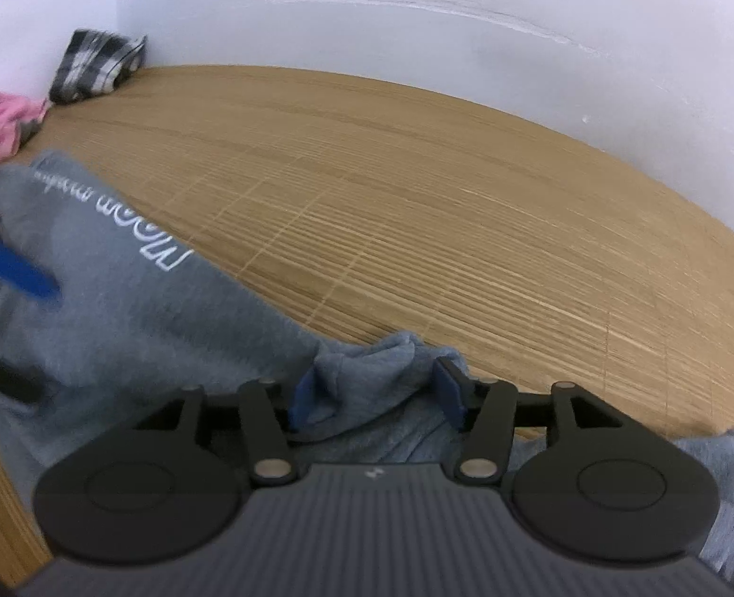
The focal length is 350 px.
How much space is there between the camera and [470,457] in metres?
0.063

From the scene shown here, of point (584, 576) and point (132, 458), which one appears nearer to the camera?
point (584, 576)

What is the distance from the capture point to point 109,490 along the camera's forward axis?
45 mm

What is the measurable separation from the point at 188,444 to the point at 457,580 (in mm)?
58

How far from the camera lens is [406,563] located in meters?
0.038

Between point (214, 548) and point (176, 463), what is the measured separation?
0.079 feet

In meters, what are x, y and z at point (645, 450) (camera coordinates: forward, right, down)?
(0.052, 0.060, 0.032)

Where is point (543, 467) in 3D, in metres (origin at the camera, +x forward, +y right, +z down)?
(0.055, 0.034, 0.032)

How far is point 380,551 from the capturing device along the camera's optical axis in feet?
0.133

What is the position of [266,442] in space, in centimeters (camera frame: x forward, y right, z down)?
(6.9, -2.2, 3.1)

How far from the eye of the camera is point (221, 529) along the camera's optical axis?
1.70 inches

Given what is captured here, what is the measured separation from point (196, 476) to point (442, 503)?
0.147ft

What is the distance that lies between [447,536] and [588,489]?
2.8cm

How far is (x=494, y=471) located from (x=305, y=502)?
0.035m

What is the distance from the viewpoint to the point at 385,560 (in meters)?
0.039

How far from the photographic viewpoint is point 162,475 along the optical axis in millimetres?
53

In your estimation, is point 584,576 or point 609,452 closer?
point 584,576

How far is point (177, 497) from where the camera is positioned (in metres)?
0.048

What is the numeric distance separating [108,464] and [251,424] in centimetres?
3.6

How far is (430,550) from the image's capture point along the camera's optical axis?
0.040 meters
